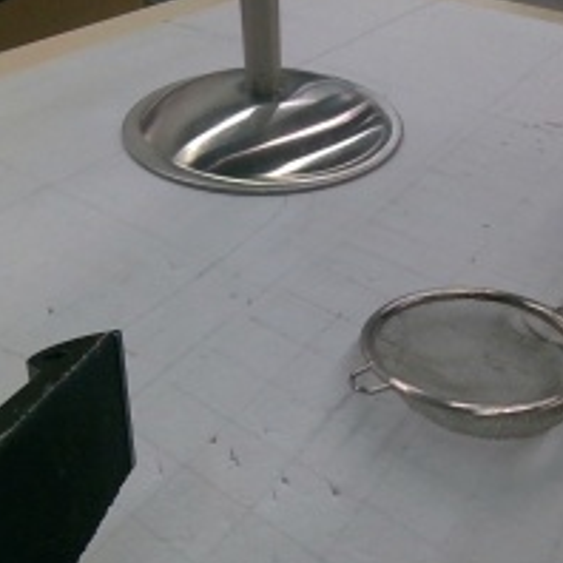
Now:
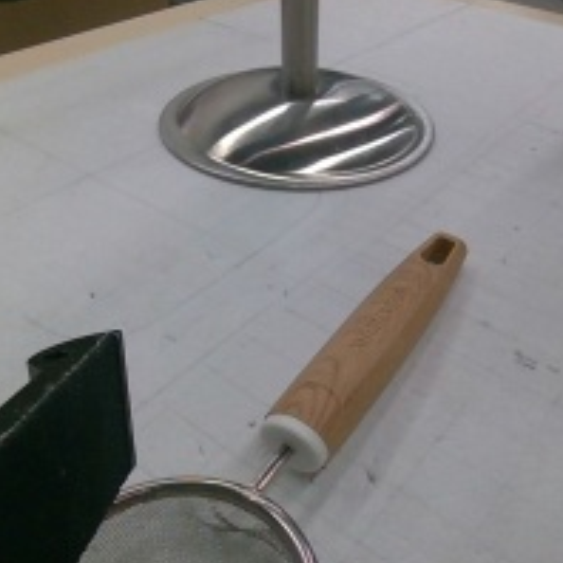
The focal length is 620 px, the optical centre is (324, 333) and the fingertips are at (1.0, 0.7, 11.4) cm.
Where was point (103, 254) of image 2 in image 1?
[62, 267]
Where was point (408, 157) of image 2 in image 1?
[374, 157]
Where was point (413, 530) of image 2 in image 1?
[379, 545]
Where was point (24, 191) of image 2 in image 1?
out of view
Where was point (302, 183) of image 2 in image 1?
[268, 187]
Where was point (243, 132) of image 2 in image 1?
[208, 137]
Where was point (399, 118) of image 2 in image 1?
[367, 117]
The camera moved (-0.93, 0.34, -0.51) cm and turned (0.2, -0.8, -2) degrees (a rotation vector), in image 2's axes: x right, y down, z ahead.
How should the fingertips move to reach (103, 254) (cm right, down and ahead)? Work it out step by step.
In image 1: (62, 267)
Lens distortion: small
With the camera's turn undone = (62, 267) rotated by (-0.2, 0.8, 2) degrees = (75, 261)
Disparity in x = 75 - 103 = -28 px
Pixels from centre = 75 - 324 = -249 px
Depth = (focal length * move right - pixels from centre * move ahead) / disparity = (620 * (-0.93) - (-249) * (-0.51)) / (-28) = (-576.6 - 126.99) / (-28) = -703.59 / (-28) = 25.1 cm
Right of the camera = (x - centre x) * depth / focal length = (103 - 324) * 25.1 / 620 = -8.9 cm
Down from the camera = (y - centre y) * depth / focal length = (254 - 333) * 25.1 / 620 = -3.2 cm
Offset = (right, down, depth) - fingertips = (-8.9, -3.2, 25.1) - (1.0, 0.7, 11.4) = (-9.9, -3.9, 13.7) cm
Is that point where the fingertips would close? no
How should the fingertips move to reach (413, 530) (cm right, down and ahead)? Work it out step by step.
In image 1: (379, 545)
Lens distortion: small
With the camera's turn undone = (379, 545) rotated by (-0.2, 0.8, 2) degrees = (380, 550)
Disparity in x = 380 - 413 = -33 px
Pixels from centre = 380 - 324 = 56 px
Depth = (focal length * move right - pixels from centre * move ahead) / disparity = (620 * (-0.93) - 56 * (-0.51)) / (-33) = (-576.6 - (-28.56)) / (-33) = -548.04 / (-33) = 16.6 cm
Right of the camera = (x - centre x) * depth / focal length = (413 - 324) * 16.6 / 620 = 2.4 cm
Down from the camera = (y - centre y) * depth / focal length = (530 - 333) * 16.6 / 620 = 5.3 cm
Offset = (right, down, depth) - fingertips = (2.4, 5.3, 16.6) - (1.0, 0.7, 11.4) = (1.4, 4.6, 5.2) cm
Is that point where the fingertips would close? no
